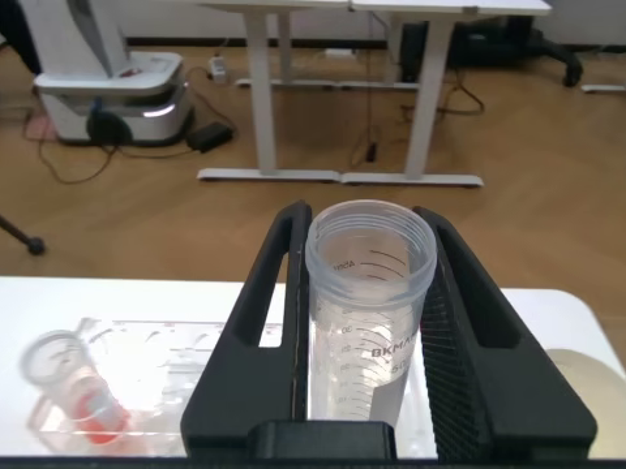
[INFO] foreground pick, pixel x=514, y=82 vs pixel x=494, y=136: Pixel x=494, y=136.
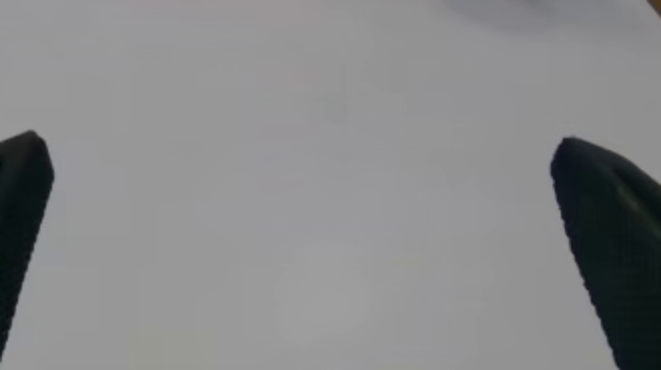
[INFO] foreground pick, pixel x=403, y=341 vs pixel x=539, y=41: Pixel x=403, y=341.
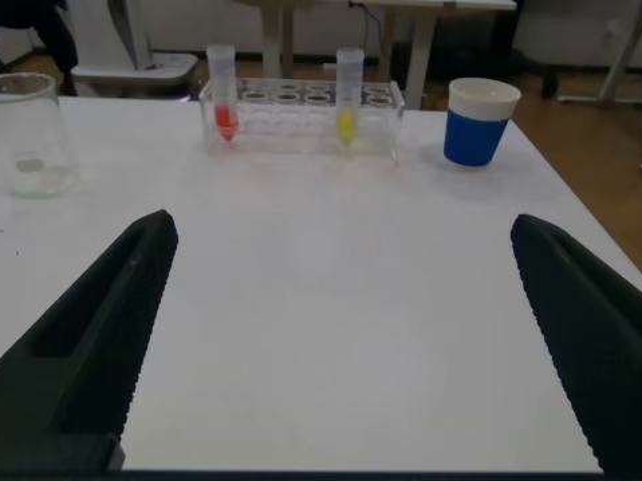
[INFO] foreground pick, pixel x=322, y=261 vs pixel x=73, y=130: Pixel x=322, y=261.
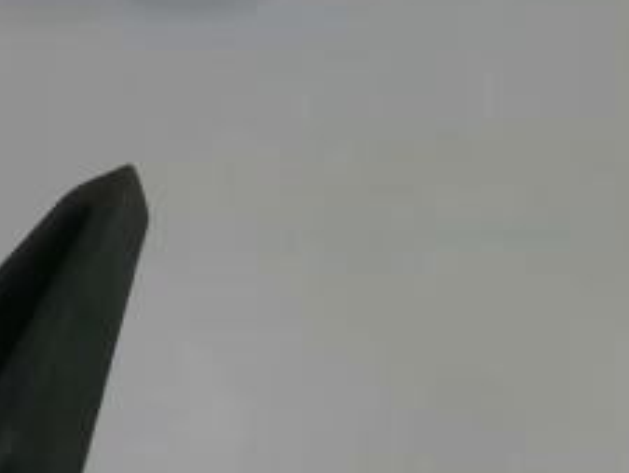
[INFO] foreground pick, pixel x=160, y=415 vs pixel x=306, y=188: Pixel x=160, y=415.
